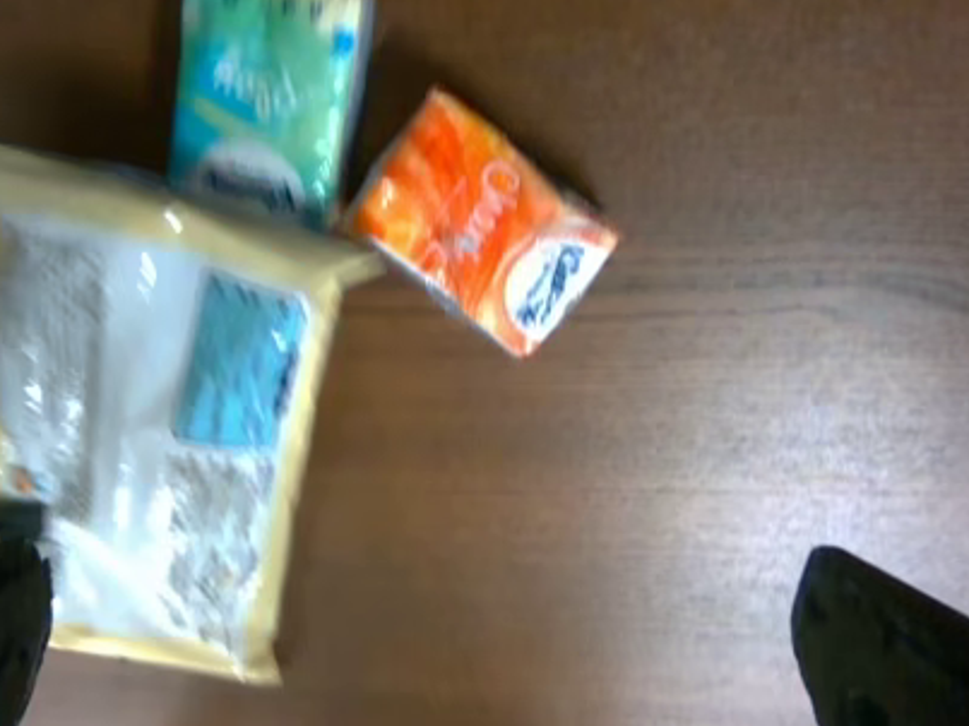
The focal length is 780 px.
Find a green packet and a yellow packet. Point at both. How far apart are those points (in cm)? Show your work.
Green packet: at (272, 20), depth ~ 22.8 cm
Yellow packet: at (155, 301), depth ~ 25.0 cm
Offset in the image plane ~ 9.2 cm
Depth offset = 25.0 - 22.8 = 2.2 cm
Straight-line distance = sqrt(offset in the image plane**2 + depth offset**2) = sqrt(9.2**2 + 2.2**2) = 9.5 cm
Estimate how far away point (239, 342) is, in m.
0.253
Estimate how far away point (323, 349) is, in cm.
28.9
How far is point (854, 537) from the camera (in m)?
0.299
